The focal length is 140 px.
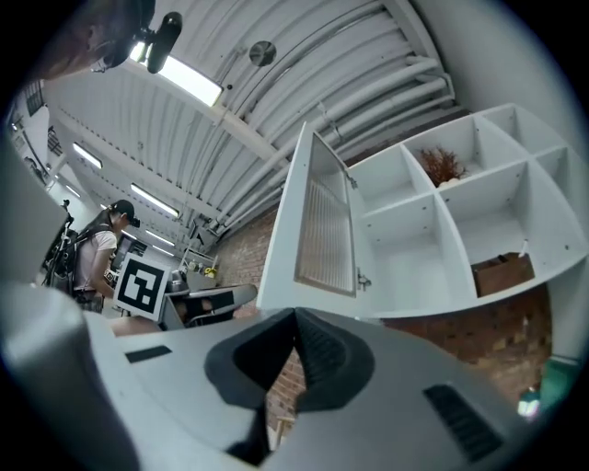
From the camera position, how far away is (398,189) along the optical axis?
24.25 inches

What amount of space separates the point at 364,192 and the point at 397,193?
0.173 metres

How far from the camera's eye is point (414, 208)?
363 mm

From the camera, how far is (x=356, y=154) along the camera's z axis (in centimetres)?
112.8

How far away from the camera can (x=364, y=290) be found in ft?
1.241

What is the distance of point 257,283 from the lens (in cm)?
128.4

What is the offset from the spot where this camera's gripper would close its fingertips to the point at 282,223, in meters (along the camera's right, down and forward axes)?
(-0.014, -0.074, 0.114)

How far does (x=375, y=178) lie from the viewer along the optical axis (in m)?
0.623

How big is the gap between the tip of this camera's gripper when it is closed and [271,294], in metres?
0.069

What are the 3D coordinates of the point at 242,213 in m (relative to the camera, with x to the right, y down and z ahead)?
(-0.829, -0.349, 2.092)

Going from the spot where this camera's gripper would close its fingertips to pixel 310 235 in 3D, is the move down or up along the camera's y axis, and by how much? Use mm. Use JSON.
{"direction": "up", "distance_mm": 55}

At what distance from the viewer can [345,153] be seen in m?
1.147

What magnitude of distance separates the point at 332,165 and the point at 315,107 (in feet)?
3.794

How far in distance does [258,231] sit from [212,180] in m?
1.282

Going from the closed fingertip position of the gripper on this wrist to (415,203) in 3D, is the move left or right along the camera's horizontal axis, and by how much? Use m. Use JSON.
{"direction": "right", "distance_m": 0.379}

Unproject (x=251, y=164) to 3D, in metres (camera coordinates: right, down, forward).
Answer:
(-0.593, -0.980, 1.725)

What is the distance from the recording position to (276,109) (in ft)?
3.718

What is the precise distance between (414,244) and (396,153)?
0.409 m

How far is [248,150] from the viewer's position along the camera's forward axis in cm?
155.5

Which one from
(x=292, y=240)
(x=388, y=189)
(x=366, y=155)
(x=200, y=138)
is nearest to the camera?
(x=292, y=240)

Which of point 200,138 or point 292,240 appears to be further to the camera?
point 200,138

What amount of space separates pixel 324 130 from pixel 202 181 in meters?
2.151

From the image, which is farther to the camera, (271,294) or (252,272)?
(252,272)

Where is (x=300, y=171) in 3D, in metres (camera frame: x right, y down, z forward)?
(0.012, -0.152, 0.309)

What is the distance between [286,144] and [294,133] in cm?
36.4

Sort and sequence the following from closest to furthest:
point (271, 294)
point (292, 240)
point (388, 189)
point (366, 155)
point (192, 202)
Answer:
point (271, 294) < point (292, 240) < point (388, 189) < point (366, 155) < point (192, 202)

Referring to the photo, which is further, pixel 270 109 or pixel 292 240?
pixel 270 109
